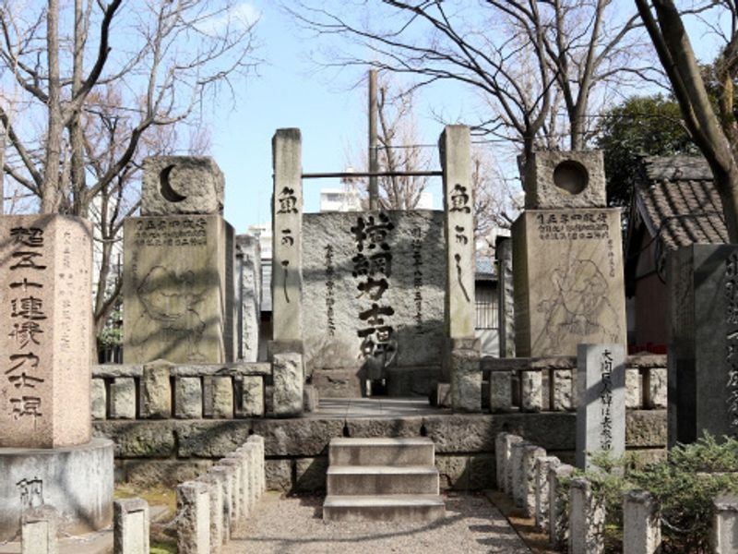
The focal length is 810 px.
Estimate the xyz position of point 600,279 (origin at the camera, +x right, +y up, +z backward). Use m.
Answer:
(3.03, -0.03, -10.62)

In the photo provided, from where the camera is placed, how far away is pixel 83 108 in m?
16.3

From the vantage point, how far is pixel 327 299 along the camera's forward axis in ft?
46.0

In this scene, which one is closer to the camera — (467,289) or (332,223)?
(467,289)

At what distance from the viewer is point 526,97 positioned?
19.8m

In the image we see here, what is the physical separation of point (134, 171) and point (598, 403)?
51.8 feet

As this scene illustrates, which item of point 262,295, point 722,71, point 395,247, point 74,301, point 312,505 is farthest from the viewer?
point 262,295

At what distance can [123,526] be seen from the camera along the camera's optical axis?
541cm

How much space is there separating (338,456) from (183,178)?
15.1 ft

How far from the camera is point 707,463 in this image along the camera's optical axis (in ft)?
20.0

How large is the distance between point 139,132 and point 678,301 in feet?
35.5

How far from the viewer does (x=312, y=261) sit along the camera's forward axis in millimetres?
14055

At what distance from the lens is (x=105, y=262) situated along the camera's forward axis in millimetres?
20703

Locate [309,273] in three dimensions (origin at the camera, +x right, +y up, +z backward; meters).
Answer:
(-1.03, 0.06, -14.07)

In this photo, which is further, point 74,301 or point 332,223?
point 332,223

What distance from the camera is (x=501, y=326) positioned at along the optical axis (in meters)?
15.3

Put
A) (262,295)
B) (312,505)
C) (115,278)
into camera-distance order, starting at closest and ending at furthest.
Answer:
(312,505) → (262,295) → (115,278)

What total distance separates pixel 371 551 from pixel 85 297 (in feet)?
11.0

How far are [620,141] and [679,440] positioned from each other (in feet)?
64.6

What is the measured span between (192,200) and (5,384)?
4.65m

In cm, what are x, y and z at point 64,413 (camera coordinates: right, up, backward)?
(-265, -118, -705)

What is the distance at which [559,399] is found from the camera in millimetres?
9586

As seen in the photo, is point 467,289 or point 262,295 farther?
point 262,295
